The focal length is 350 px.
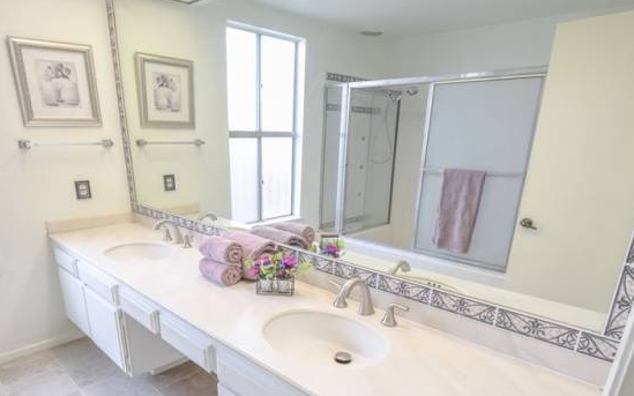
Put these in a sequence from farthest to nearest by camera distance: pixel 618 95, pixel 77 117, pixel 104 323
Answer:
pixel 77 117 > pixel 104 323 > pixel 618 95

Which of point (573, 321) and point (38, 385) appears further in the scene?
point (38, 385)

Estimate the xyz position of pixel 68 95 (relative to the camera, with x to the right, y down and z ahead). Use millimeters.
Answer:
(-1544, -633, 2080)

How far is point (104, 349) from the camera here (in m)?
1.82

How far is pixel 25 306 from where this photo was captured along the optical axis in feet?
6.87

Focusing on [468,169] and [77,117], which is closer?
[468,169]

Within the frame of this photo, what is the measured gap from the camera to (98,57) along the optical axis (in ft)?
7.14

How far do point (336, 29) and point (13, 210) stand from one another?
83.1 inches

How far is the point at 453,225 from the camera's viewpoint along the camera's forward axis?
1.25 meters

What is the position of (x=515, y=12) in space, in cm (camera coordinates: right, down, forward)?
(56, -53, 107)

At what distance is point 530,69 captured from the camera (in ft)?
3.47

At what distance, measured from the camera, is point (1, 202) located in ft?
6.31

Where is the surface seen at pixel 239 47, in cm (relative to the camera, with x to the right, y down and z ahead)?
(-41, -77, 182)

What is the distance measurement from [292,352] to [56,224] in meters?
1.90

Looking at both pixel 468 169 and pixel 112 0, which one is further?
pixel 112 0

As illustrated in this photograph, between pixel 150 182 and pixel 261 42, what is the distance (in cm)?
124

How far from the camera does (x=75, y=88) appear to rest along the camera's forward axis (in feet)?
6.88

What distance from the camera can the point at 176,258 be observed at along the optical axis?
6.05ft

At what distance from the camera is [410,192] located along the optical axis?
134 cm

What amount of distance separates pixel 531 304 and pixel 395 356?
1.39 feet

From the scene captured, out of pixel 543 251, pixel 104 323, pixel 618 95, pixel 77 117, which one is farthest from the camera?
pixel 77 117

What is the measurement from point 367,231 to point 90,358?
203cm

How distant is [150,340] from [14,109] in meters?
1.54
